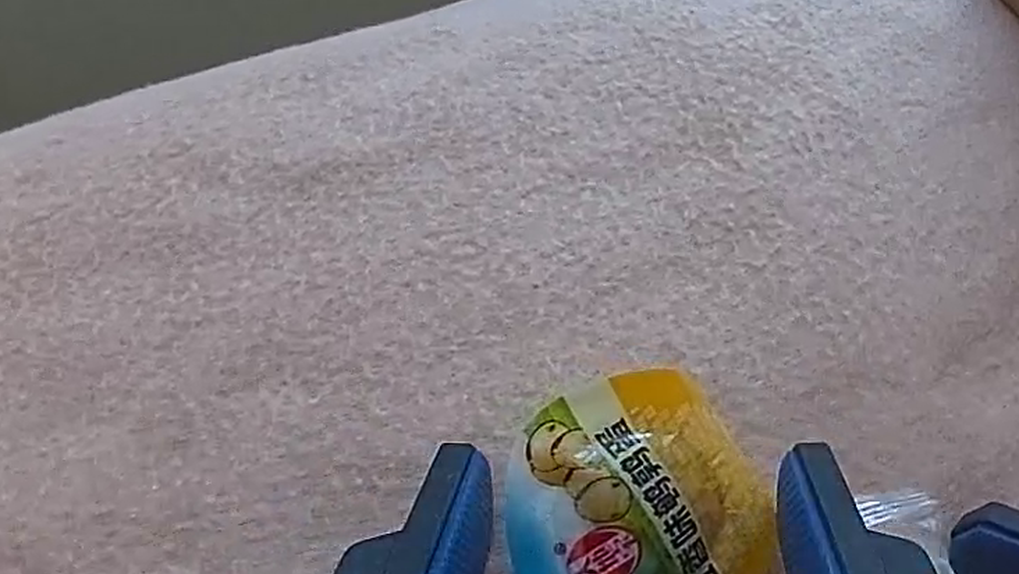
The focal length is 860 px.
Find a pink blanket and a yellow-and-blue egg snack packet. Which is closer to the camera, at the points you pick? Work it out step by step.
Pink blanket: at (124, 213), depth ~ 14.2 cm
Yellow-and-blue egg snack packet: at (639, 534), depth ~ 10.7 cm
Depths: 10.7 < 14.2
Closer: yellow-and-blue egg snack packet
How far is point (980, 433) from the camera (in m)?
0.14
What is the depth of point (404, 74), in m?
0.17
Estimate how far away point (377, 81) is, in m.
0.17
